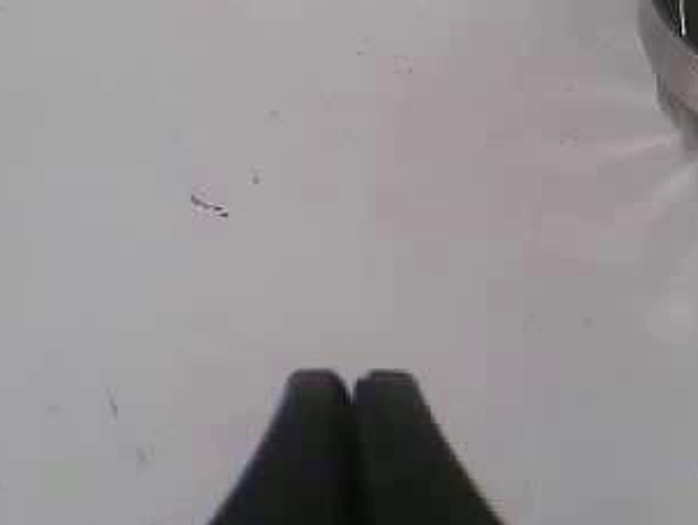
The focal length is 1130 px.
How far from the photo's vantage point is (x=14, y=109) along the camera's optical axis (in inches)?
12.95

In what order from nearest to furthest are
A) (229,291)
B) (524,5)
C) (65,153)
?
(229,291), (65,153), (524,5)

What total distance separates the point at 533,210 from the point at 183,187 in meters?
0.094

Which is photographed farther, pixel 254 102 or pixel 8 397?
pixel 254 102

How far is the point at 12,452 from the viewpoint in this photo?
24.9 centimetres

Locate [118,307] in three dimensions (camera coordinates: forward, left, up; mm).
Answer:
(277, 56, -11)

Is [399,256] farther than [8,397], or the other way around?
[399,256]

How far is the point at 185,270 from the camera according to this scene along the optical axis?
0.935 ft

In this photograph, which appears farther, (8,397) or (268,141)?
(268,141)

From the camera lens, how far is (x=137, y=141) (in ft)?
1.045

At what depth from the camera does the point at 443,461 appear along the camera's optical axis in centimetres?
9.6

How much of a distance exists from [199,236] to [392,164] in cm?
5.8

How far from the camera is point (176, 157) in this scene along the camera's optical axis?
314 mm

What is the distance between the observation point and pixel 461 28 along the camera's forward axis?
35.5 centimetres

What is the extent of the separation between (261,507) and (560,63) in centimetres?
27.3

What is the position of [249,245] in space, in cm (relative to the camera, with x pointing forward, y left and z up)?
(29.1, 2.5, 0.4)

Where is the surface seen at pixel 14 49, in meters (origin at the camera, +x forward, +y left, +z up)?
(0.350, 0.105, 0.067)

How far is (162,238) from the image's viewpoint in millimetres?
292

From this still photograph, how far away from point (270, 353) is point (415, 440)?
0.166 m

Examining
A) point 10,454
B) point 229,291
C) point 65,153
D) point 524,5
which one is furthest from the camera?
point 524,5

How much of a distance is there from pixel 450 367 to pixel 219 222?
7.4 centimetres

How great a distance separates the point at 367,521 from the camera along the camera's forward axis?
0.091 meters

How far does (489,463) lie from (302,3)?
0.180 m
